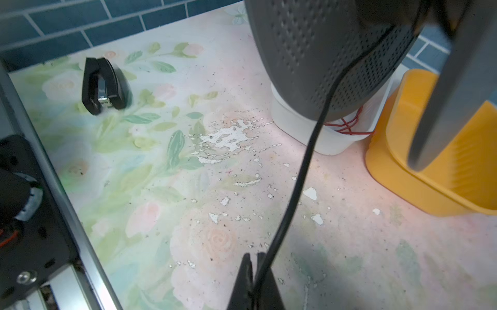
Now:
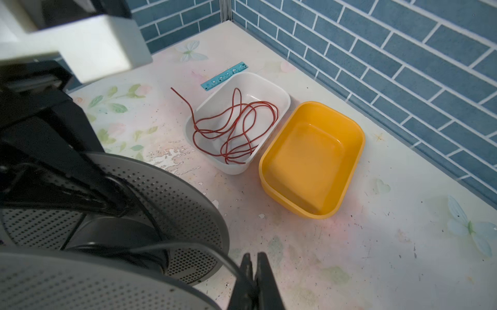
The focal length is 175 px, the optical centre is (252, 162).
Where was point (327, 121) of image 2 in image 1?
hidden
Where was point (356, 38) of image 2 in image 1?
out of view
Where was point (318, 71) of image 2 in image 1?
hidden
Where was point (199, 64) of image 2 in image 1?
hidden
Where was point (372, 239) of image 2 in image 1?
out of view
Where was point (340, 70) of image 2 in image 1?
[428, 43]
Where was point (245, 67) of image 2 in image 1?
hidden
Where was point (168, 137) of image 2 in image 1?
[232, 105]
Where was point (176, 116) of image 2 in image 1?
[239, 82]
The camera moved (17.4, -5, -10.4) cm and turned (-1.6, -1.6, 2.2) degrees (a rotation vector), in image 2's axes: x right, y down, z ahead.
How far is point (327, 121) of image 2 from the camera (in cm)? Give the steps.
Same point in image 1: hidden, so can't triangulate
Estimated depth ≈ 43.0 cm
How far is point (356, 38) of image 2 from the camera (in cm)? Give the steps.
Same point in image 1: out of view, so can't triangulate
Estimated depth ≈ 43.9 cm
